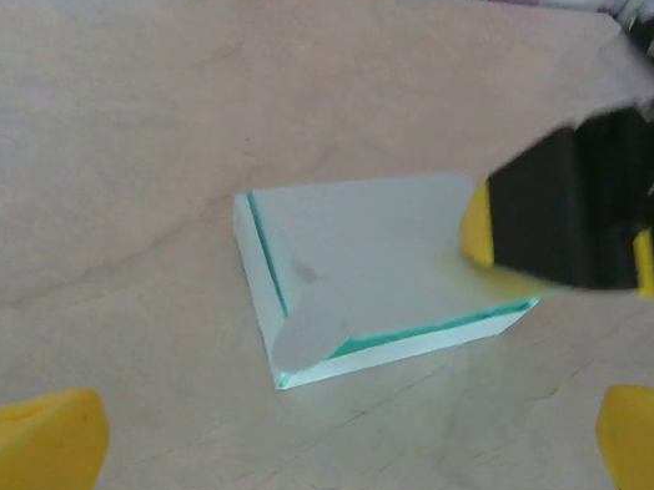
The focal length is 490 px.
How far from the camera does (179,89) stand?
37.5 centimetres

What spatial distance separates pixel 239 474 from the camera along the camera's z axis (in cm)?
23.2

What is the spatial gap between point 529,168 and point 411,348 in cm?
13.4

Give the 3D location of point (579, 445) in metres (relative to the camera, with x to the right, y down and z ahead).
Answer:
(0.146, 0.116, 0.279)

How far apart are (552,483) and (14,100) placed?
406 millimetres

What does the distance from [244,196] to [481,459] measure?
0.192 m

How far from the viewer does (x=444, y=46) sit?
51.3 centimetres

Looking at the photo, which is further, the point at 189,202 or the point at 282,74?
the point at 282,74

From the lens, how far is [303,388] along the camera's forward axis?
262 millimetres

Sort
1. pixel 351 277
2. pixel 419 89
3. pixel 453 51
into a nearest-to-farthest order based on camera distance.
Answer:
1. pixel 351 277
2. pixel 419 89
3. pixel 453 51

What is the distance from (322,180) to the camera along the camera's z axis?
0.354 m

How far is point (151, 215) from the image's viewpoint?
0.303 m

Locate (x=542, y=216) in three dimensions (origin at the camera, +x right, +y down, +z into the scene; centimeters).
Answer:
(7.6, -1.0, 17.0)

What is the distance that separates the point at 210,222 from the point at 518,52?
432 mm

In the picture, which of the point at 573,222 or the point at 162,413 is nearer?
the point at 573,222

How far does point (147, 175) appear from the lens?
32.0 centimetres

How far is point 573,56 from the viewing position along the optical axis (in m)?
0.579

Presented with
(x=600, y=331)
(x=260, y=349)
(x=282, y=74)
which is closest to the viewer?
(x=260, y=349)

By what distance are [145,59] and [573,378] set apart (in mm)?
387

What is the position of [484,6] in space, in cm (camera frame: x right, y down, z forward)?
(20.0, -30.2, 60.0)

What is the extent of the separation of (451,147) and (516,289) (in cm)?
23.1

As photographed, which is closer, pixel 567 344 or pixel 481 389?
pixel 481 389

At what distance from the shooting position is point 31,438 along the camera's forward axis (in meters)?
0.076
